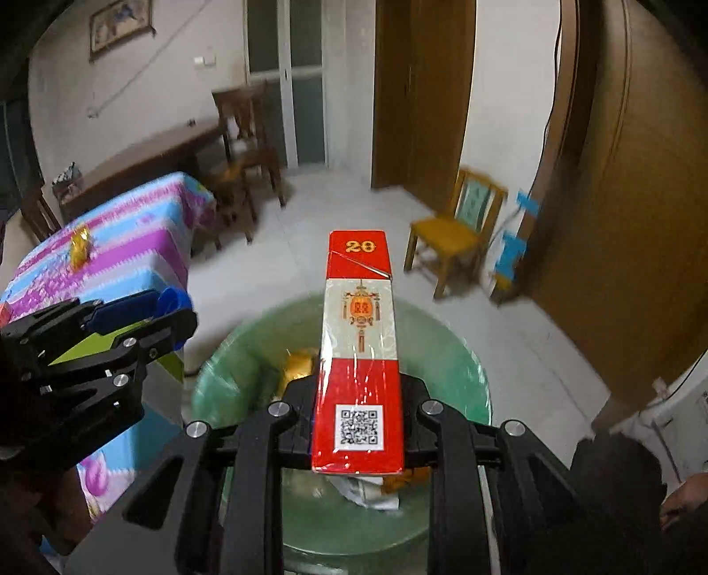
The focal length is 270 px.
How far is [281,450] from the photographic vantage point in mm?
64

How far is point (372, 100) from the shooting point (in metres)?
1.547

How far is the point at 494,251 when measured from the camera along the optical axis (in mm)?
1083

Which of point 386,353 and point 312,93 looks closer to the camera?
point 386,353

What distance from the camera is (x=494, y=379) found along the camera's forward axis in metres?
0.907

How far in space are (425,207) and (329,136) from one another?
44.02 inches

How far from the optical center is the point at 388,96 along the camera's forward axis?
148.2cm

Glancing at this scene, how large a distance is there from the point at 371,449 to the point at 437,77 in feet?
5.805

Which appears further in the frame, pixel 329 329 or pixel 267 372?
pixel 267 372

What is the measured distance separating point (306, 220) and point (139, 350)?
1.706m

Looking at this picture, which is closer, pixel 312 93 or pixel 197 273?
pixel 197 273

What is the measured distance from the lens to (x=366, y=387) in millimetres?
74

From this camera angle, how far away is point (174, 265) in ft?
1.143

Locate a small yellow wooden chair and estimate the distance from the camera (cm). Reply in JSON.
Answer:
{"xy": [452, 230], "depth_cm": 111.7}

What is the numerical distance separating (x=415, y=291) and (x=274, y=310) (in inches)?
41.26

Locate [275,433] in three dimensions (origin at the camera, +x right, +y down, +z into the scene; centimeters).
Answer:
(-2.3, 4.1, 6.9)

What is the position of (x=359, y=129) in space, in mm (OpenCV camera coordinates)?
(26, -1285, 1864)

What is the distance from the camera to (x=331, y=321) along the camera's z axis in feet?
0.288
